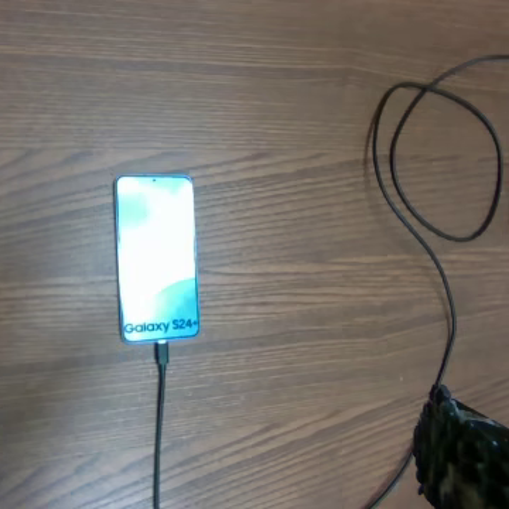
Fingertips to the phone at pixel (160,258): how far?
13.9 inches

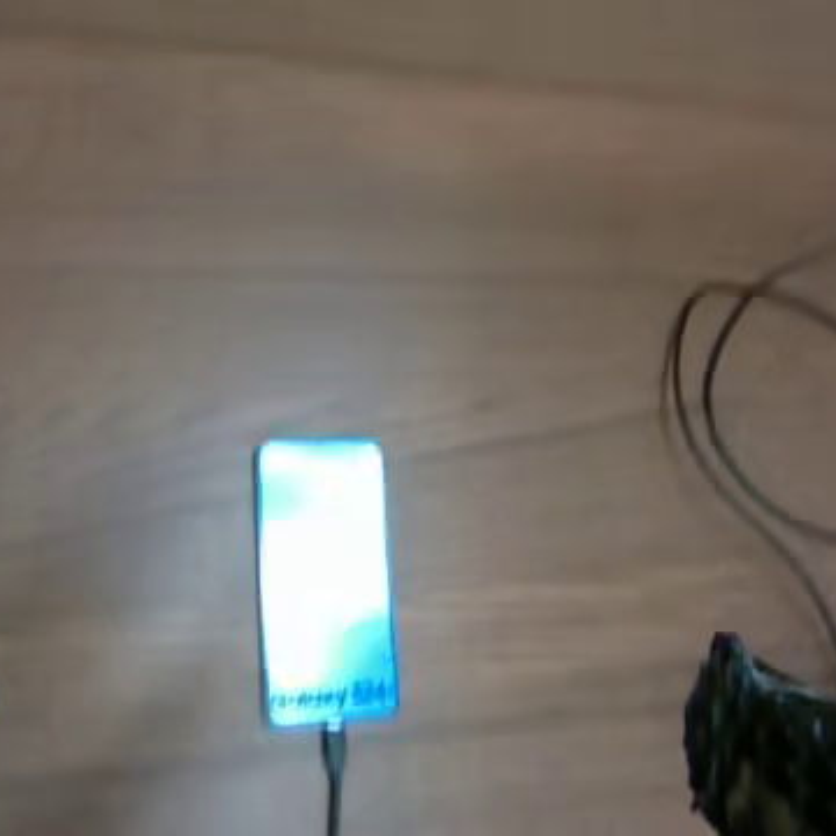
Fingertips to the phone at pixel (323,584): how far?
13.5 inches

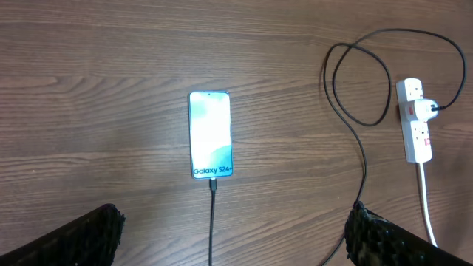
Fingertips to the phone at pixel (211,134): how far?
13.9 inches

